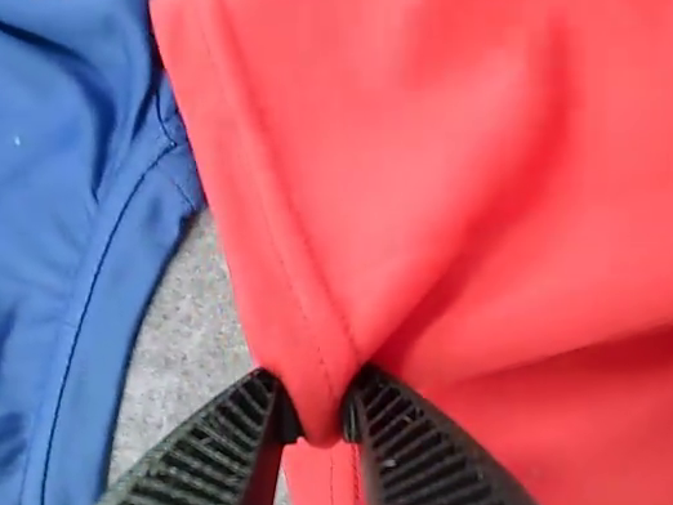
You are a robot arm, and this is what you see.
**Calculate the distance from the spot at pixel <191, 317> to the spot at pixel <295, 418>. Measure in cm.**
About 6.7cm.

**Guess how far the spot at pixel <92, 173> is from the lens. Measure in cm.**
About 17.5cm.

**From the camera, how far is the spot at pixel <92, 372>? Measure in cm.**
About 18.0cm.

